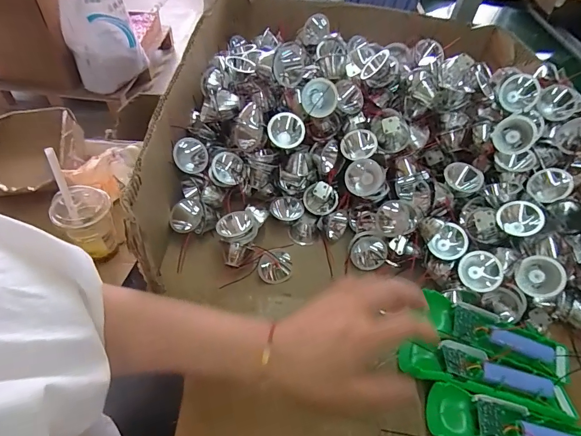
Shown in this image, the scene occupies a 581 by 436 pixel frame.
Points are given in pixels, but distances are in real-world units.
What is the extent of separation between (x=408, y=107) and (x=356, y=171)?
0.332 feet

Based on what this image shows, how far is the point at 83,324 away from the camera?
244mm

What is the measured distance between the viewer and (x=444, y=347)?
35.9cm

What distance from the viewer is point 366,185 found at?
438 millimetres

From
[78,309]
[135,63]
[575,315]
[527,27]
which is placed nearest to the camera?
[78,309]

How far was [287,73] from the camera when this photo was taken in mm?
427

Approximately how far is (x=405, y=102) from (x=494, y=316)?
26.3 cm

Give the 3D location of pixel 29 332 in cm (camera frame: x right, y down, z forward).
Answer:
(-15.2, 6.7, 20.2)

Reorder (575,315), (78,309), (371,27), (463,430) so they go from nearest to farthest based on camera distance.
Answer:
(78,309) → (463,430) → (575,315) → (371,27)

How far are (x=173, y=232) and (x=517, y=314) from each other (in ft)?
1.299

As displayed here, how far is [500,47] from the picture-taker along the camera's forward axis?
58.6 cm

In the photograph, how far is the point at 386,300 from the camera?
0.280 metres

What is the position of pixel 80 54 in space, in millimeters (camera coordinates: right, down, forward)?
(-781, -606, 1331)

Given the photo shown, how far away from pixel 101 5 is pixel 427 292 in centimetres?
136.7

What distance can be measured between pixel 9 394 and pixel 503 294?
0.438 m

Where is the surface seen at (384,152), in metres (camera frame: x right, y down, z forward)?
(0.111, -0.077, 0.426)

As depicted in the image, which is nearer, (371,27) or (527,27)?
(371,27)

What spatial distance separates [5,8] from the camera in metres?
1.163

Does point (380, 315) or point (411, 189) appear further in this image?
point (411, 189)

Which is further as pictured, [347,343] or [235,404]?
[235,404]

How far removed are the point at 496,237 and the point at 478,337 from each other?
11.6 centimetres

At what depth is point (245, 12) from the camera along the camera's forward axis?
61.3cm

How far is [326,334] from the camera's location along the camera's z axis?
0.270m
